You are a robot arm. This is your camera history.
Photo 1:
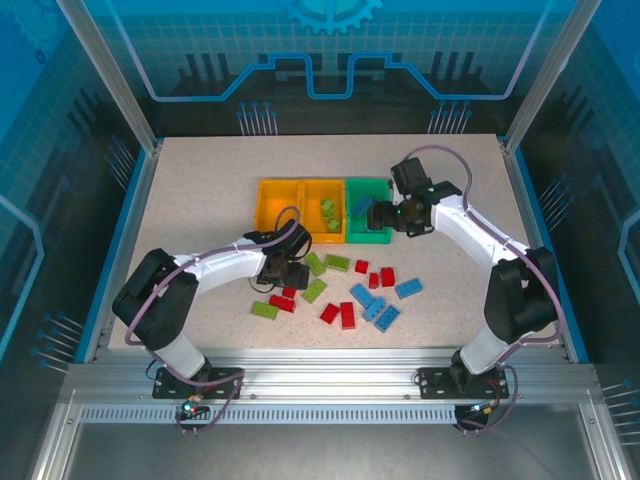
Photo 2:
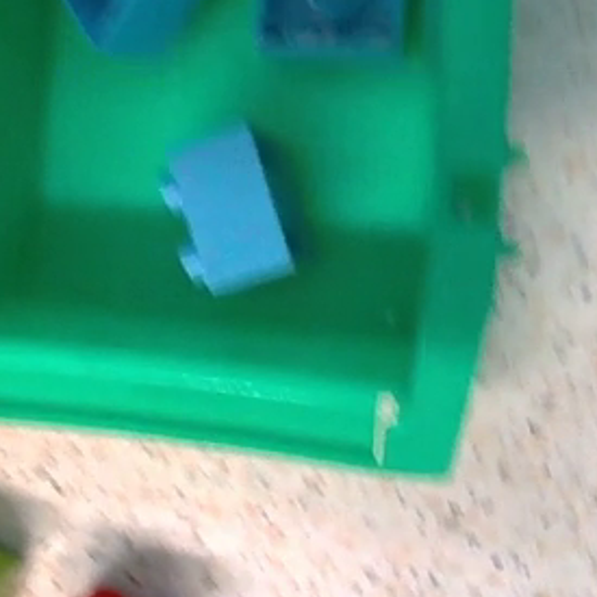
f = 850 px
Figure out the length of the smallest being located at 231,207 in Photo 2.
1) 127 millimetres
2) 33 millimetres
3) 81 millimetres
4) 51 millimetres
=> 2) 33 millimetres
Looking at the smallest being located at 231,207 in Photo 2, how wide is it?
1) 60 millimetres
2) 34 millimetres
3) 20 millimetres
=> 3) 20 millimetres
